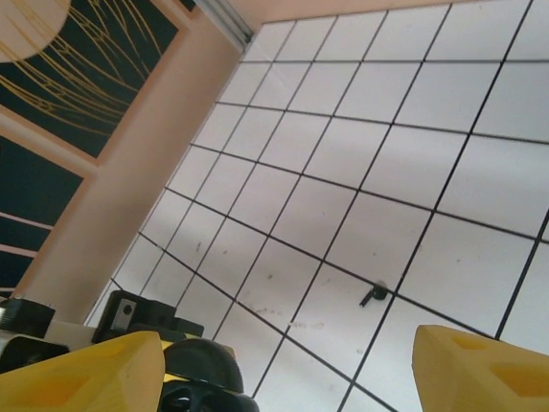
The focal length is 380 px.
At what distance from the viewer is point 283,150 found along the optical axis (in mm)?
592

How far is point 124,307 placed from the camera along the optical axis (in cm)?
23.9

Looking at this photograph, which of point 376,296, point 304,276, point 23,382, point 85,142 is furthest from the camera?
point 85,142

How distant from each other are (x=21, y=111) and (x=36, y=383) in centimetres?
69.4

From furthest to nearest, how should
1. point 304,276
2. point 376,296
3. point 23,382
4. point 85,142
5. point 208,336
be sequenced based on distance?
point 85,142 > point 208,336 > point 304,276 > point 376,296 > point 23,382

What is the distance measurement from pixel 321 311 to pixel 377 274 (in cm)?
7.9

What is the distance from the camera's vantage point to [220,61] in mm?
843

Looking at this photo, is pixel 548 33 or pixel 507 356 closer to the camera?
pixel 507 356

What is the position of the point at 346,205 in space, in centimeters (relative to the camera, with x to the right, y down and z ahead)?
(9.1, -0.1, 48.0)

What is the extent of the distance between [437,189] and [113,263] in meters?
0.61

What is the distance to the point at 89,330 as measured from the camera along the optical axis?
9.08 inches

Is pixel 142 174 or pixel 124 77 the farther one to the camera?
pixel 142 174

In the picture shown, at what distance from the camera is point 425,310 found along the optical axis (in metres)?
0.37

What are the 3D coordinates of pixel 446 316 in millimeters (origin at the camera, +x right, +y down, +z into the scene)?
(165, 106, 358)

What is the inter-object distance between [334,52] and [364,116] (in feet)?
0.54

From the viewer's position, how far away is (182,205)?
68.5 centimetres

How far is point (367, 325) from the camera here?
399mm

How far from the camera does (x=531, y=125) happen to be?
388mm

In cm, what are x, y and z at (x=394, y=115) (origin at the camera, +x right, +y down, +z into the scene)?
(15.8, -11.9, 49.7)

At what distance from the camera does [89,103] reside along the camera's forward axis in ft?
2.26

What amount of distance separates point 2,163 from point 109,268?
0.851 feet

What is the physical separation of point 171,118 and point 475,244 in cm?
63.6

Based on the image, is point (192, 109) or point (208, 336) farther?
point (192, 109)
